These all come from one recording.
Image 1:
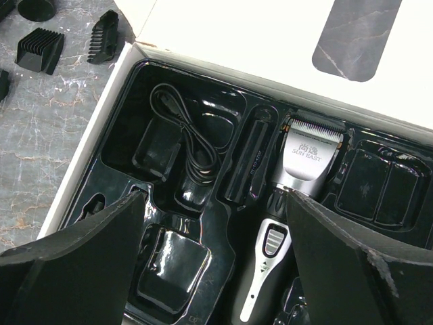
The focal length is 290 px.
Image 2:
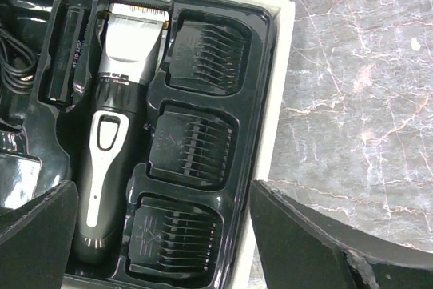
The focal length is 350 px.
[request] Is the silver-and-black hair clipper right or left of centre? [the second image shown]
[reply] Left
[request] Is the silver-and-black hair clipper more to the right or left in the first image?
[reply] Right
